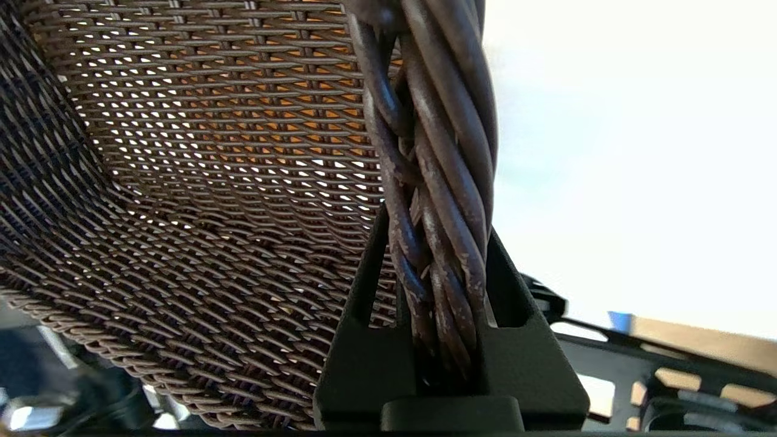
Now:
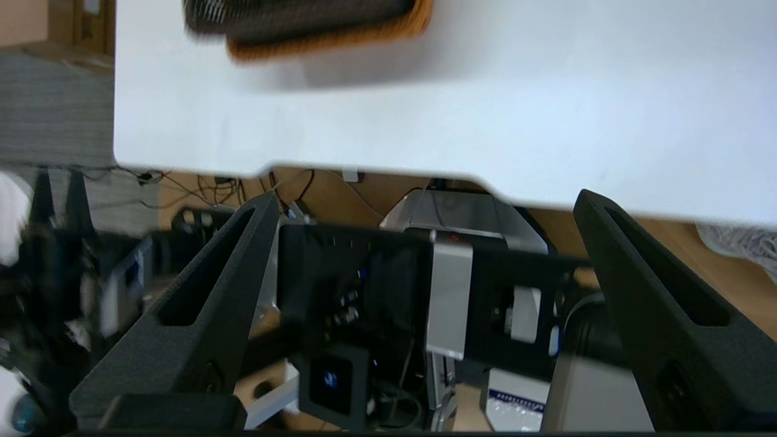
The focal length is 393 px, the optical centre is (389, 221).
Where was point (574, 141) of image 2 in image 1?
[667, 244]
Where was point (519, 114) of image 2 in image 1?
[590, 207]
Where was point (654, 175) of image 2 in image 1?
out of view
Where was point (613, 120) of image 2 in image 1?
[726, 224]
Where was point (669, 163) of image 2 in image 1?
out of view
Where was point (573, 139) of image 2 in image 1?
[666, 242]
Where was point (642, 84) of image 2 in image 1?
out of view
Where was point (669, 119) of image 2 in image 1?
out of view
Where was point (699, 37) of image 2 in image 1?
out of view
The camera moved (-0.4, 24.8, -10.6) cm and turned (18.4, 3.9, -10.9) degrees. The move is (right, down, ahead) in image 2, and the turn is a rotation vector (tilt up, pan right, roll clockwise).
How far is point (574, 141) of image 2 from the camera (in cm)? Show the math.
In image 1: (667, 244)
Lens distortion: small
Corrected for the turn = (667, 244) rotated by (-18.4, -3.9, 10.9) degrees = (631, 427)
Disparity in y = 427 - 141 = 286 px
Pixels from centre = 427 - 221 = 206 px
Depth = (focal length · move down - pixels from centre · move ahead) / disparity = (393 · 24.8 - 206 · (-10.6)) / 286 = (9746.4 - (-2183.6)) / 286 = 11930 / 286 = 41.7 cm
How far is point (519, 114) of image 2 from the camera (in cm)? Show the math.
In image 1: (590, 207)
Lens distortion: small
Corrected for the turn = (590, 207) rotated by (-18.4, -3.9, 10.9) degrees = (554, 372)
Disparity in y = 372 - 114 = 258 px
Pixels from centre = 372 - 221 = 151 px
Depth = (focal length · move down - pixels from centre · move ahead) / disparity = (393 · 24.8 - 151 · (-10.6)) / 258 = (9746.4 - (-1600.6)) / 258 = 11347 / 258 = 44.0 cm
